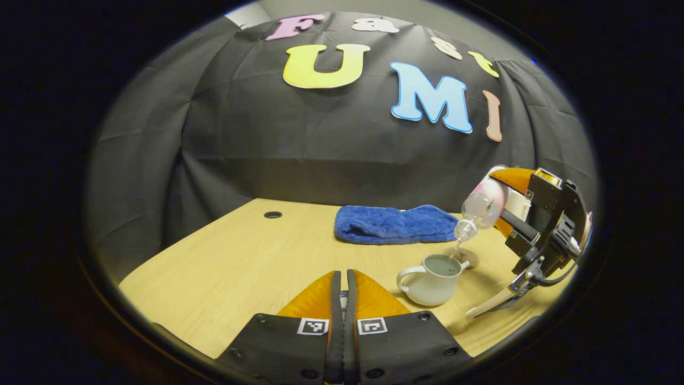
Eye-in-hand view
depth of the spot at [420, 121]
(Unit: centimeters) 56 centimeters
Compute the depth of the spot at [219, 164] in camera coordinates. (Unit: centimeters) 56 centimeters
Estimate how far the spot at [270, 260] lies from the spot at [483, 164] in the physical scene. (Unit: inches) 35 inches
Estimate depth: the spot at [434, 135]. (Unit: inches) 22 inches
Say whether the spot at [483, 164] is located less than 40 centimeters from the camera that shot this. No
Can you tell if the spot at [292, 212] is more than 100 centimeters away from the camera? No
